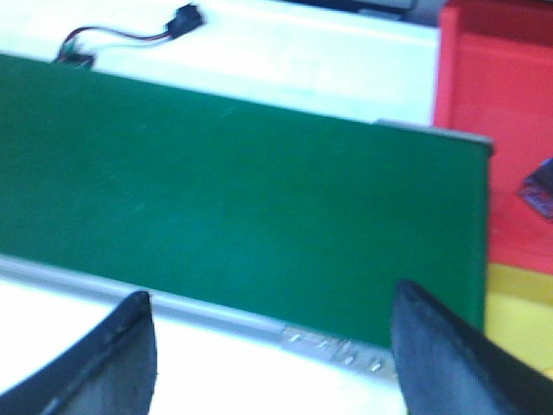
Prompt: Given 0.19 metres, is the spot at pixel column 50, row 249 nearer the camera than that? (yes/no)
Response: no

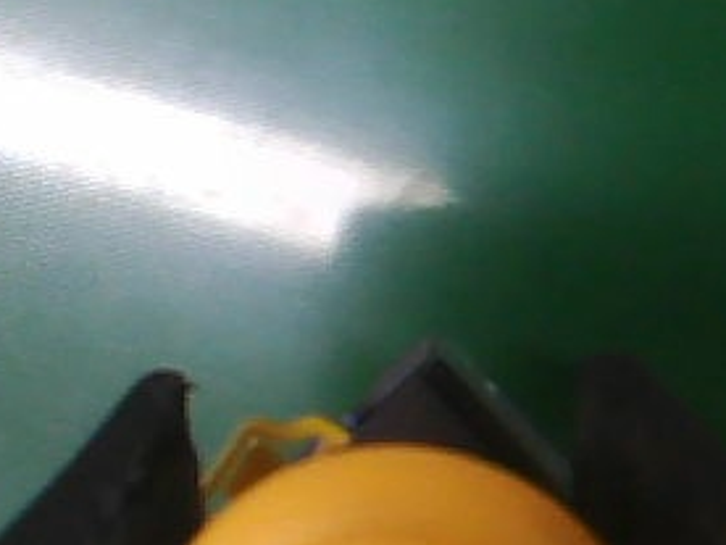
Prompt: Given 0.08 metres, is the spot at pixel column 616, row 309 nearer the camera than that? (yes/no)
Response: no

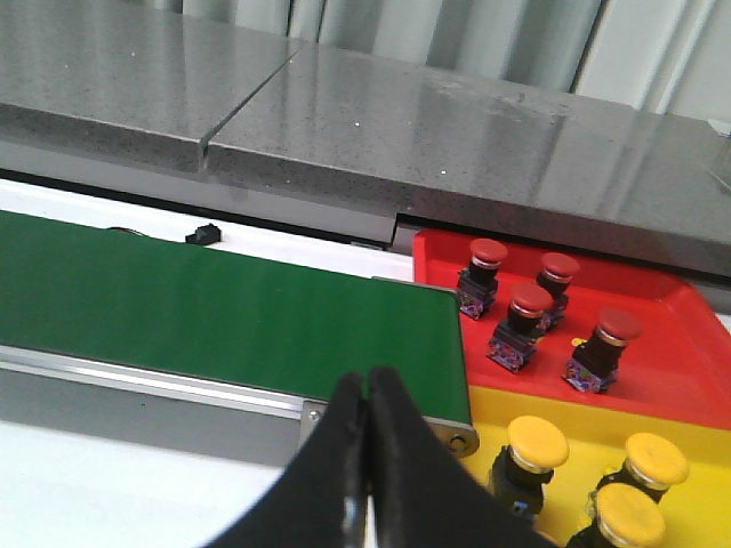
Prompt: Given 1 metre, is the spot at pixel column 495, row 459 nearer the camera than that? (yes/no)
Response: yes

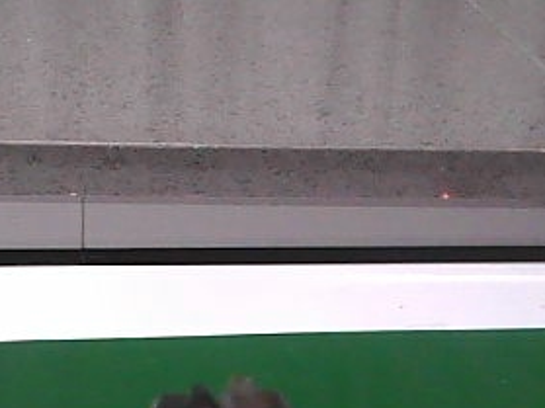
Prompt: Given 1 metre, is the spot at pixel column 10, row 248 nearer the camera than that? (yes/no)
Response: yes

